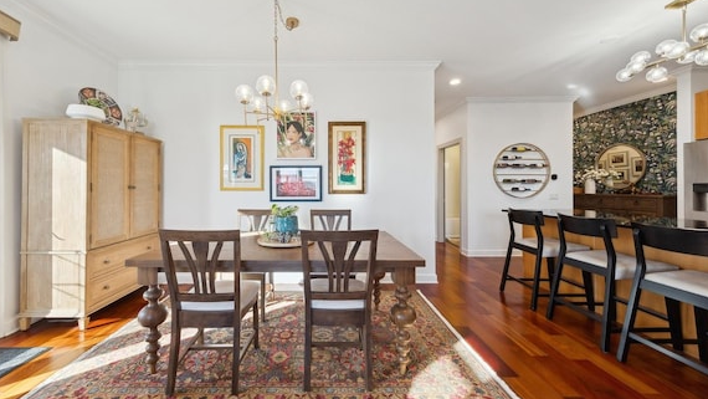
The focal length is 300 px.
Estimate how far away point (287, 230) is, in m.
2.211
